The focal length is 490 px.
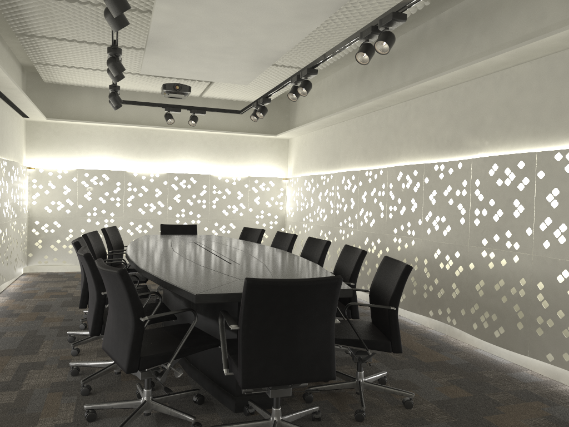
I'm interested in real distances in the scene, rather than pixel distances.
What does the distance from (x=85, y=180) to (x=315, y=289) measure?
18.1ft

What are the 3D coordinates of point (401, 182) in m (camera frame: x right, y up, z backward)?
(1.08, 0.28, -4.54)

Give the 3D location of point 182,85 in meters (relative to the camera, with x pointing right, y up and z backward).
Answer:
(-1.18, 1.48, -5.72)

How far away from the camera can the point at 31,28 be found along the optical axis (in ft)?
14.0

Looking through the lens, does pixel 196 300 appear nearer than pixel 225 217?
Yes

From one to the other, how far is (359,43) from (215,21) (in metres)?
1.80

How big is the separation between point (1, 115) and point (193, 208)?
109 inches

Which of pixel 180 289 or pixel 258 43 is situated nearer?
pixel 180 289

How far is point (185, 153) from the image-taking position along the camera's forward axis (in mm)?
7231

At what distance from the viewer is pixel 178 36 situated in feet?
11.0

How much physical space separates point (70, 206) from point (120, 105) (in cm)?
248

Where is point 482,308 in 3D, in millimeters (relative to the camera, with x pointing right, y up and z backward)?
(1415, -683, -3529)

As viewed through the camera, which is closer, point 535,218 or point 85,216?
point 535,218

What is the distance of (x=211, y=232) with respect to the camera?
23.8ft

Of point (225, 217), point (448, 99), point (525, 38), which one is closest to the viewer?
point (525, 38)

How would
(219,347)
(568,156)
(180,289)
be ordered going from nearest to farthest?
(180,289), (219,347), (568,156)

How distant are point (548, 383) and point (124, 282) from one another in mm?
2540

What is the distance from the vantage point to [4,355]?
3210 mm

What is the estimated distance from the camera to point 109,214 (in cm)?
680

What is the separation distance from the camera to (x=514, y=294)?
326cm

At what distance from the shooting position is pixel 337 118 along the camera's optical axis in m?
5.70

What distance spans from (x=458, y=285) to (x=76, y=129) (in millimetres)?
5386

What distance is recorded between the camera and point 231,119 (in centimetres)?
743
